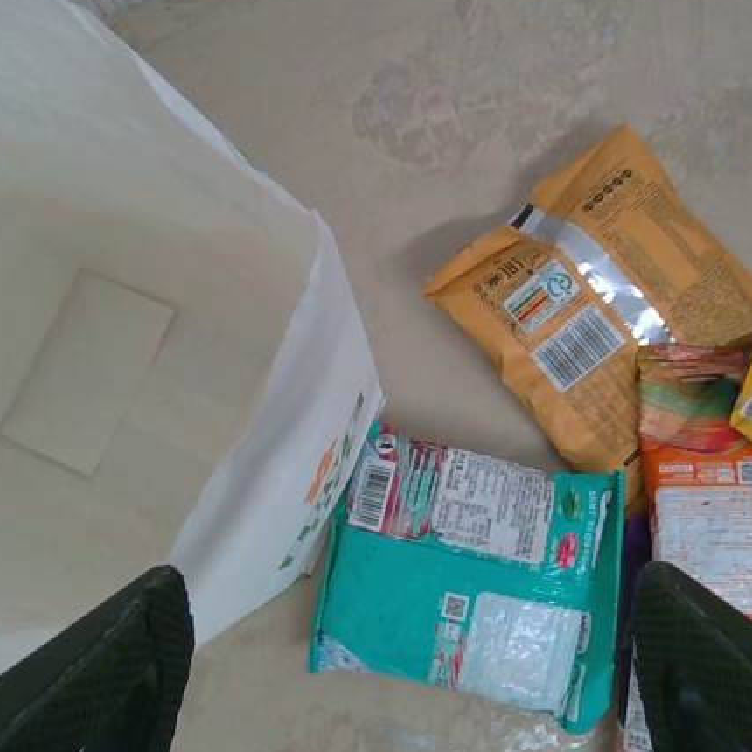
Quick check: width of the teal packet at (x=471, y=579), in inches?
5.9

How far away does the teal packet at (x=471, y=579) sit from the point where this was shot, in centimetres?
34.3

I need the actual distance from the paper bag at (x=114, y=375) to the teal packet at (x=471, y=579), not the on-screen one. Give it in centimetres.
23.8

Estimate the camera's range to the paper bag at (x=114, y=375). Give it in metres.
0.405

